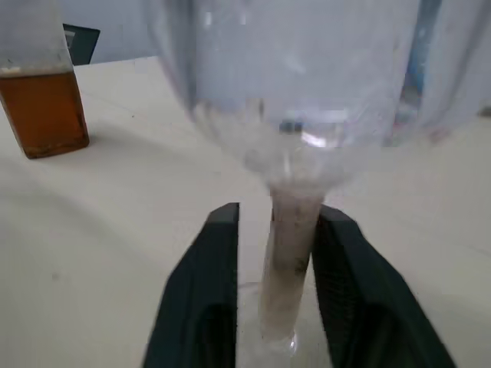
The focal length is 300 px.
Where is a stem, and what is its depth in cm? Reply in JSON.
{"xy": [295, 212], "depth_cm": 7.5}
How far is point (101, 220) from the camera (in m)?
0.200
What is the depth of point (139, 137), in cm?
32.4
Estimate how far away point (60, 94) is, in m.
0.263
